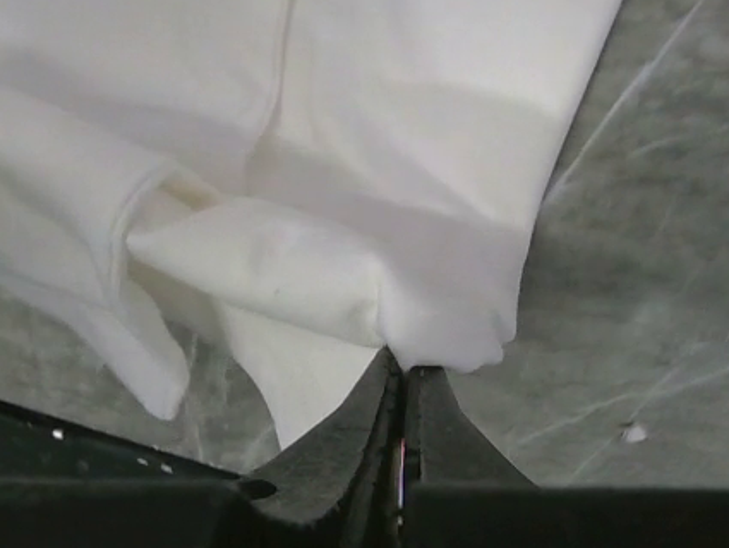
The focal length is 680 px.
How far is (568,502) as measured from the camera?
0.106 feet

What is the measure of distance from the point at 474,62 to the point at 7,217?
13.9 cm

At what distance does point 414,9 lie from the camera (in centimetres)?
20.4

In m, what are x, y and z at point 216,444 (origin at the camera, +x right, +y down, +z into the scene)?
(-0.061, 0.071, 0.288)

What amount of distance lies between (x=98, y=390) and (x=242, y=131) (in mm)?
138

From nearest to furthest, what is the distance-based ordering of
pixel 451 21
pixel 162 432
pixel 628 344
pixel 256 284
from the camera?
1. pixel 256 284
2. pixel 451 21
3. pixel 628 344
4. pixel 162 432

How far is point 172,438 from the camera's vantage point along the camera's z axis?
0.293 metres

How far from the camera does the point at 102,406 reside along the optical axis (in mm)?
296

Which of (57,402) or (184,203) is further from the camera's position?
(57,402)

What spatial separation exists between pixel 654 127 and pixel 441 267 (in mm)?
78

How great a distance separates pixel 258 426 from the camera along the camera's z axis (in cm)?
27.8

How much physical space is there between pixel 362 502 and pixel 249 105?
0.176m

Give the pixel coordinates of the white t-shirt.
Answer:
[385, 98]

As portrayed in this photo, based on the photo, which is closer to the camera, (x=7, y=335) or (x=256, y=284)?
(x=256, y=284)

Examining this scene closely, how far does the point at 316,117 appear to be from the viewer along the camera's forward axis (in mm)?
221

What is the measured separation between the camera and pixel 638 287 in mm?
218

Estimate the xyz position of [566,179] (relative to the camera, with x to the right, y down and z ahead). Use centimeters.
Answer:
(6.5, -3.0, 21.1)

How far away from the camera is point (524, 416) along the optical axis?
24.6 centimetres
